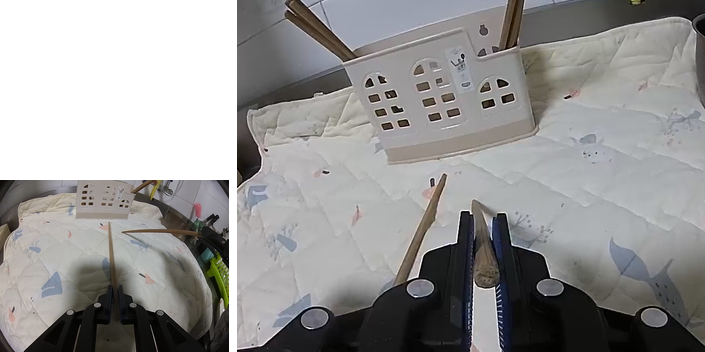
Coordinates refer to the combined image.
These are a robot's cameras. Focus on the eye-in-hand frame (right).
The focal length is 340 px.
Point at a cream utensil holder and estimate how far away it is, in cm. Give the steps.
Location: (447, 104)
Edges: (367, 114), (524, 74)
Span in pixels = sqrt((524 - 367)^2 + (114 - 74)^2) = 162 px
Actual span ≈ 18.7 cm
Depth = focal length * actual span / span in pixels = 340 * 18.7 / 162 = 39.2 cm
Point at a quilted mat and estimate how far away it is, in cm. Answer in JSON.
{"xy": [645, 204], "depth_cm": 25.4}
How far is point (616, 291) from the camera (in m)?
0.199
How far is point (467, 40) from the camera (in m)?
0.331
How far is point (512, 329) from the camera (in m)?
0.070
